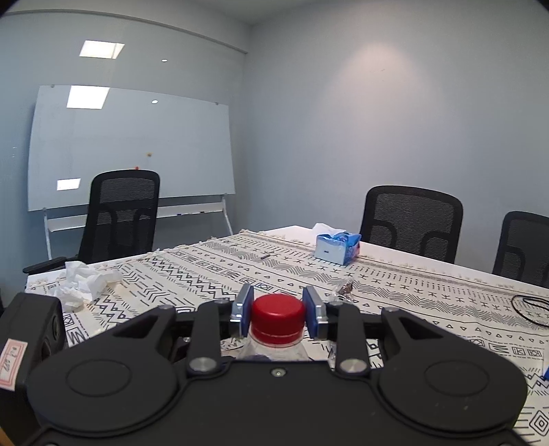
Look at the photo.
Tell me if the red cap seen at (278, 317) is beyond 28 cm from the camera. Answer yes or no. No
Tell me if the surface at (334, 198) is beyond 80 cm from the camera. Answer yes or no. Yes
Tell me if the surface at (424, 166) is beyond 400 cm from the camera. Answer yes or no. No
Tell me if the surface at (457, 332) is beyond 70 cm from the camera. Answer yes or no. No
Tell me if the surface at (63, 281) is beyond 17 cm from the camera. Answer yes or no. Yes
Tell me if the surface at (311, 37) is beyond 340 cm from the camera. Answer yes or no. No
